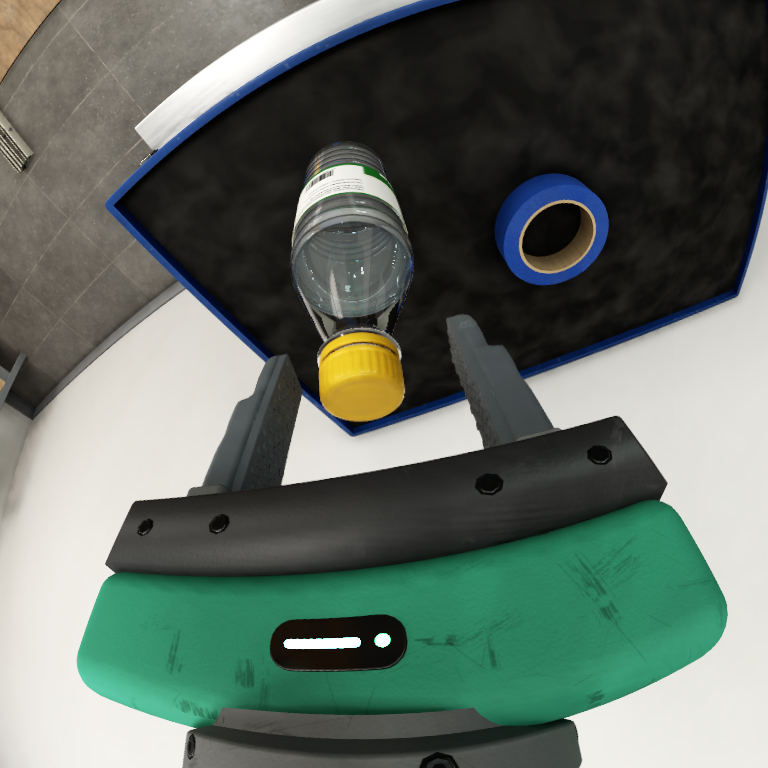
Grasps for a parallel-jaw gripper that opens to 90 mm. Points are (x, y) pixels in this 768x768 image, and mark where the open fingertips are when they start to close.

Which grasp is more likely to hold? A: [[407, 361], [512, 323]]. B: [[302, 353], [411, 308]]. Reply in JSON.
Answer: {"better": "B", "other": "finger_hits_object"}

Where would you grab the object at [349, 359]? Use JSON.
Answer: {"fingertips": [[290, 344], [423, 332]]}

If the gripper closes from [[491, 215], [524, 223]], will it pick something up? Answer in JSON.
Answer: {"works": true}

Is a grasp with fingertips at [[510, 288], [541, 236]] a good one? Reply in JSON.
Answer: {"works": true}

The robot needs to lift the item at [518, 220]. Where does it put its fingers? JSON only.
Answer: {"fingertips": [[499, 269], [531, 243]]}

